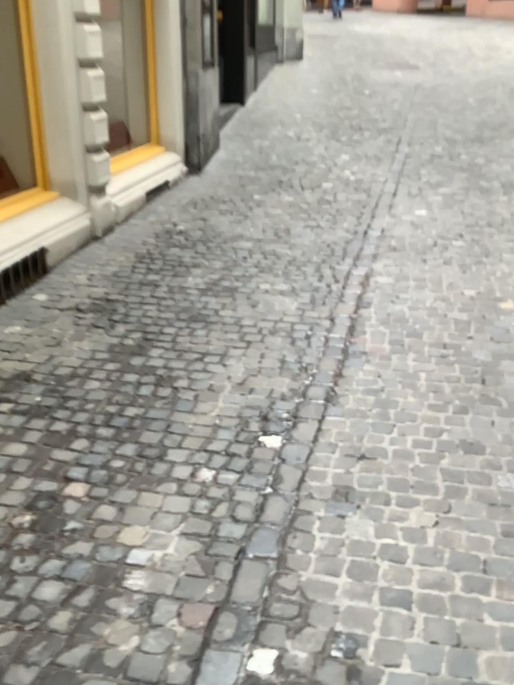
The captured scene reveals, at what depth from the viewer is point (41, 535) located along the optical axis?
2.54 meters

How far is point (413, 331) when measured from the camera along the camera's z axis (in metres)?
4.08

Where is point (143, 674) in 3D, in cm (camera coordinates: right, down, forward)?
(-30, 87, 200)

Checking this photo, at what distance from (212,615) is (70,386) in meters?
1.65

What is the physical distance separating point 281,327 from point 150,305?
31.8 inches

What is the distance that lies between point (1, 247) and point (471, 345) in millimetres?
2802

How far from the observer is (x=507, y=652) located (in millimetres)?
2055

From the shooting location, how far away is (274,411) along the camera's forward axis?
3.33 metres

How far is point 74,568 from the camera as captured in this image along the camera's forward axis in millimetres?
2388

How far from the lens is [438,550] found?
8.05 feet

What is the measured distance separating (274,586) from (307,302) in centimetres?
234

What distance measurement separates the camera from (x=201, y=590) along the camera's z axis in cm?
230

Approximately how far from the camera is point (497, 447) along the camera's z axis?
3020mm

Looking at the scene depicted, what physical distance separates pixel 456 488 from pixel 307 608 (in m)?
0.83

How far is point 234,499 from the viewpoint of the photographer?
274cm

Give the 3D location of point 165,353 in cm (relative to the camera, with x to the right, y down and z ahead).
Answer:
(-46, 5, 385)

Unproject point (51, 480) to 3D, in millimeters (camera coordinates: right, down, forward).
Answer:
(-760, 514, 2838)
